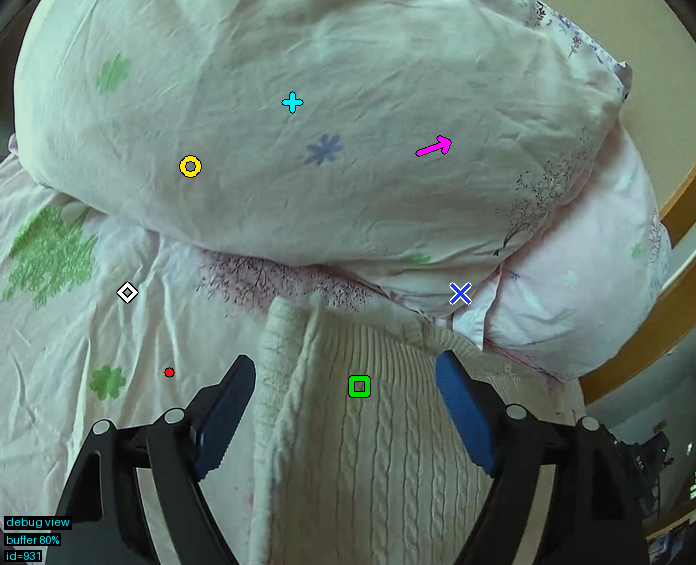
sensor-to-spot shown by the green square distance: 19.4 cm
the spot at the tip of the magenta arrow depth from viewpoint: 13.4 cm
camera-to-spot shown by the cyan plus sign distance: 10.9 cm
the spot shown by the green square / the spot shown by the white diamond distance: 17.9 cm
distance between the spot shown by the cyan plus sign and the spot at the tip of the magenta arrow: 8.4 cm
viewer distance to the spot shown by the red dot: 14.3 cm
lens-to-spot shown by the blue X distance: 26.4 cm
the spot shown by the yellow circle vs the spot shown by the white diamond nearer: the spot shown by the yellow circle
